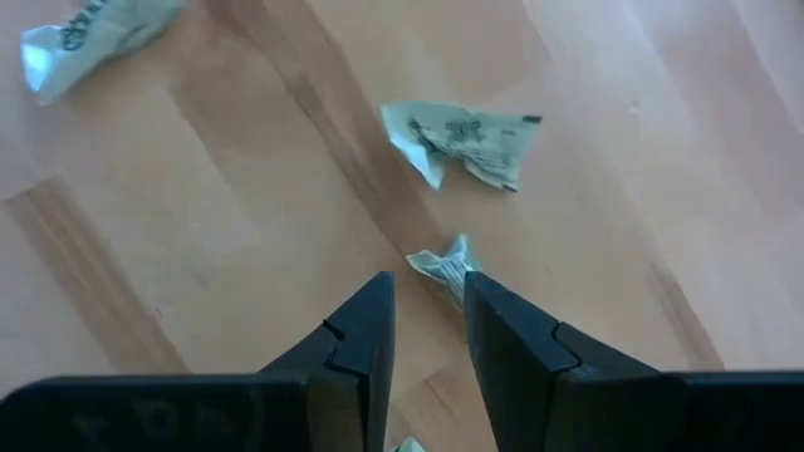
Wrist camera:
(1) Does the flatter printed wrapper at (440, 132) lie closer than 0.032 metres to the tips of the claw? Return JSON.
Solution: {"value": false}
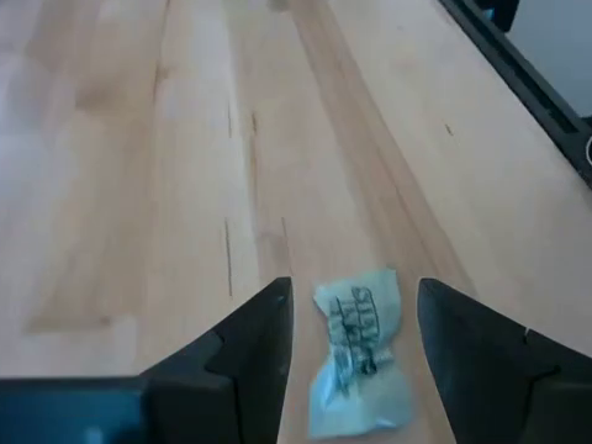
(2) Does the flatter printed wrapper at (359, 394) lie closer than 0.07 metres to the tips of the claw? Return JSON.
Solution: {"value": true}
